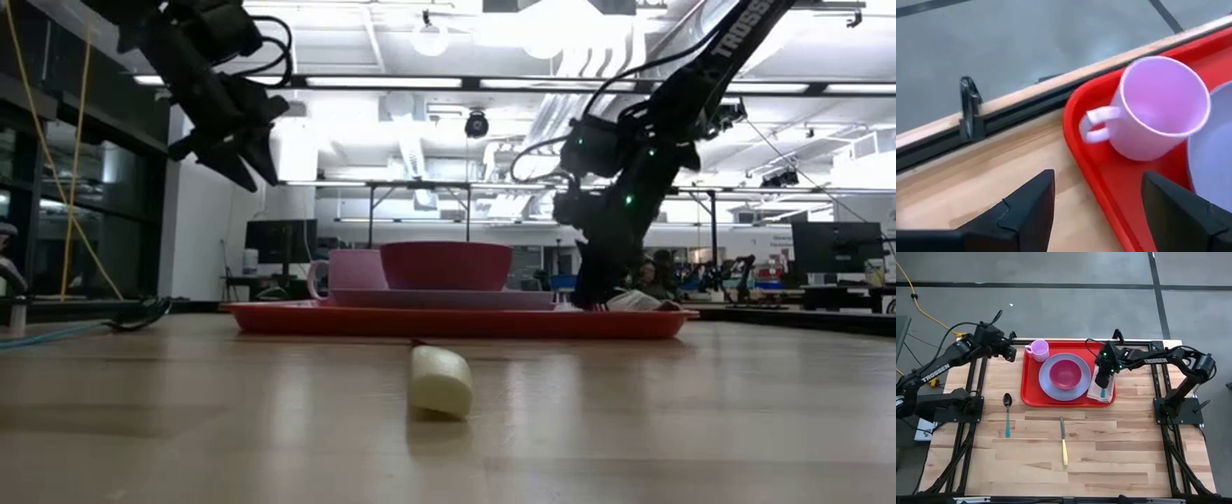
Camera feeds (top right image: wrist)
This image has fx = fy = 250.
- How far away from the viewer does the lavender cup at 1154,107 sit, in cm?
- 30.5 centimeters
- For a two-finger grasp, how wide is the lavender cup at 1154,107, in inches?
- 3.0 inches
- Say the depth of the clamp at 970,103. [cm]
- 27.2 centimeters
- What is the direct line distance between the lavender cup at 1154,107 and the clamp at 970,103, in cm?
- 21.1 centimeters
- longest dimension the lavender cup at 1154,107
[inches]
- 4.5 inches
